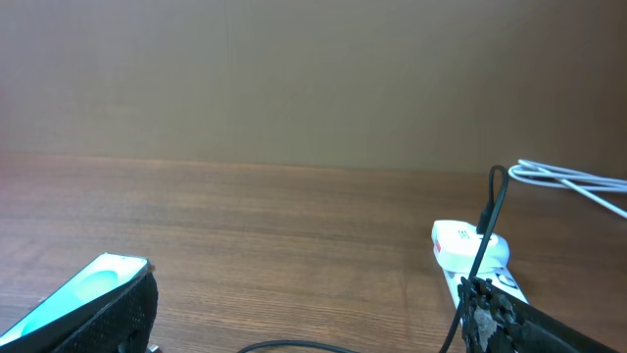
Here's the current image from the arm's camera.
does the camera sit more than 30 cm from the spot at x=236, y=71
Yes.

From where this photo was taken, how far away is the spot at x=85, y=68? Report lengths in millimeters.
Estimated at 612 mm.

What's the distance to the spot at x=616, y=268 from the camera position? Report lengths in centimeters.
The depth is 38.1 cm.

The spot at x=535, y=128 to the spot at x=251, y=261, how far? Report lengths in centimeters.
Roughly 55.2 cm.

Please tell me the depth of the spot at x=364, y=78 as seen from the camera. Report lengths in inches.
The camera is 22.3 in from the spot at x=364, y=78.

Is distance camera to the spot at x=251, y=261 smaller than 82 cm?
Yes.

